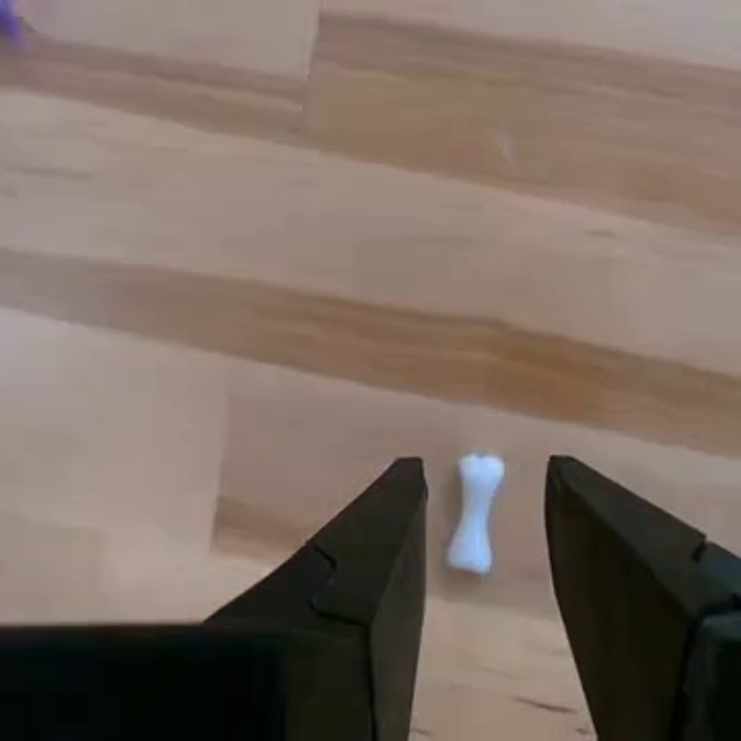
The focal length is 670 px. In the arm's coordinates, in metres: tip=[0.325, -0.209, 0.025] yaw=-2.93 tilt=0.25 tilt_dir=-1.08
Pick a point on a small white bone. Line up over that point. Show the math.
Small white bone: pixel (472, 511)
Spot straight below the gripper: (491, 440)
Error right in the image ≈ -0.003 m
Error up in the image ≈ -0.015 m
Image right, in the arm's axes = (cos(yaw), sin(yaw)) = (cos(-2.93), sin(-2.93)) = (-0.978, -0.210)
Image up, in the arm's axes = (-sin(yaw), cos(yaw)) = (0.210, -0.978)
Move = error right × image right + error up × image up = -0.003 × (-0.978, -0.210) + (-0.015) × (0.210, -0.978) = (0.000, 0.015) m
Goal = tip + move = (0.325, -0.209) + (0.000, 0.015) = (0.325, -0.194) m
Length of the move = √(0.000² + 0.015²) = 0.015 m
Already lined up (within 0.02 m)? 0.015 < 0.02, so yes
